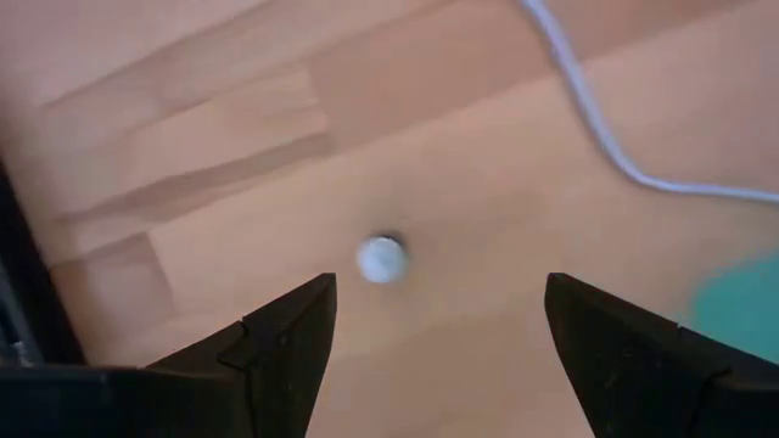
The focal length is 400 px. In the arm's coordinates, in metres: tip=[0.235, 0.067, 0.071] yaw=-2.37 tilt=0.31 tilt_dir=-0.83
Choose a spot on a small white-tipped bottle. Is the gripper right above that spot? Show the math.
Small white-tipped bottle: at (381, 258)
Spot straight below the gripper: (413, 257)
Offset right in the picture ≈ -0.014 m
Offset up in the picture ≈ 0.003 m
Picture right, in the arm's axes = (cos(yaw), sin(yaw)) = (cos(-2.37), sin(-2.37)) = (-0.717, -0.697)
Picture up, in the arm's axes = (-sin(yaw), cos(yaw)) = (0.697, -0.717)
Move = offset right · picture right + offset up · picture up = -0.014 · (-0.717, -0.697) + 0.003 · (0.697, -0.717) = (0.012, 0.008) m
New position = tip + move = (0.235, 0.067) + (0.012, 0.008) = (0.247, 0.075) m
Distance to move = √(0.012² + 0.008²) = 0.014 m
Lined up (within 0.02 m)? 0.014 < 0.02, so yes
